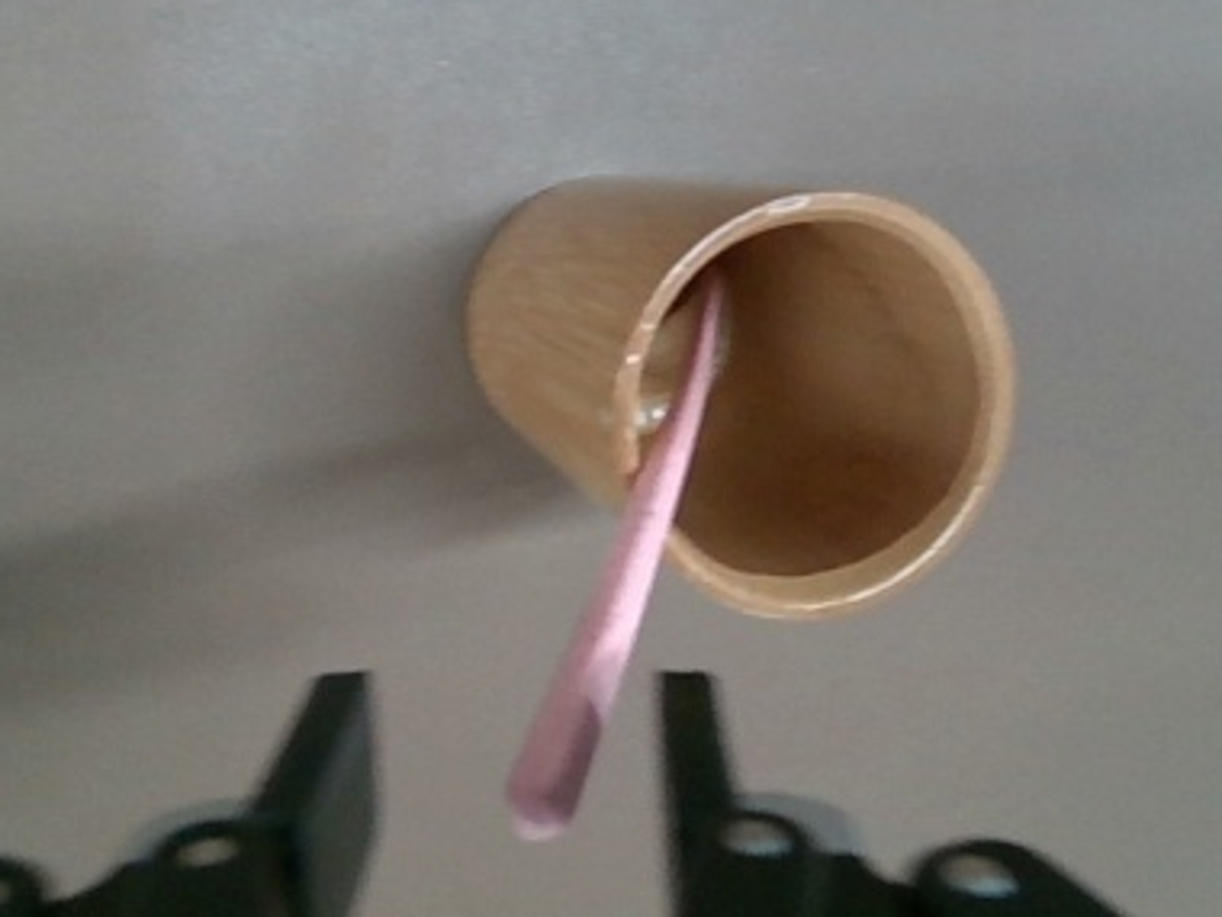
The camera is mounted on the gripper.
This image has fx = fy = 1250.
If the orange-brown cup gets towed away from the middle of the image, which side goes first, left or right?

right

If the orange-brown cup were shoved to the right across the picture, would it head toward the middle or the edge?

the edge

